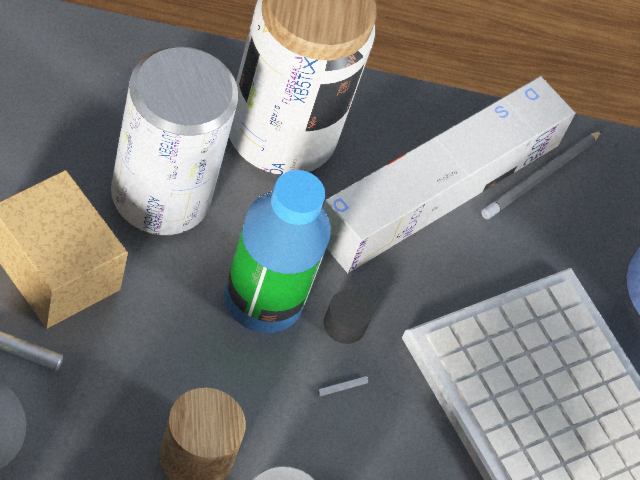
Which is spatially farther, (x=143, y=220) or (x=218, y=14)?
(x=218, y=14)

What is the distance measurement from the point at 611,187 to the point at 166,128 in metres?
0.354

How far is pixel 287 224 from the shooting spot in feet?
3.461

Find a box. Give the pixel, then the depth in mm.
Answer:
(59, 249), 1088 mm

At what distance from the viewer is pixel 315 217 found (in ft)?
3.463

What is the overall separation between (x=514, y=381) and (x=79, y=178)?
31.2cm

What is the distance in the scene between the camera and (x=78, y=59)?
1224 mm

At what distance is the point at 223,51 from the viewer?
125.2 centimetres

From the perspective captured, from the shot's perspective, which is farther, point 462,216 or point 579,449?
point 462,216

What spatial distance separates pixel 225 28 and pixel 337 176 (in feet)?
4.084

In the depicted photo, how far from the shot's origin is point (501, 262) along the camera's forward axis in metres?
1.204

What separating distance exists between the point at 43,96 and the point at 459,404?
13.66 inches

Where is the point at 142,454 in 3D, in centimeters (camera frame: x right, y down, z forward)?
(-10.7, 12.9, 107.9)

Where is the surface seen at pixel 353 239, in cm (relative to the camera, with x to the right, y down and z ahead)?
(2.1, 0.0, 114.8)

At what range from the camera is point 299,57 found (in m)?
1.101

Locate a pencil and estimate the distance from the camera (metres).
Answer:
(539,175), 1.240 metres

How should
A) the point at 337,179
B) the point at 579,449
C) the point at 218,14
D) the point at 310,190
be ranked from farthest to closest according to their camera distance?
the point at 218,14 → the point at 337,179 → the point at 579,449 → the point at 310,190

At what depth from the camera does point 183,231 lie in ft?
3.811

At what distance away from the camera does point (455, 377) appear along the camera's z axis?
1130mm
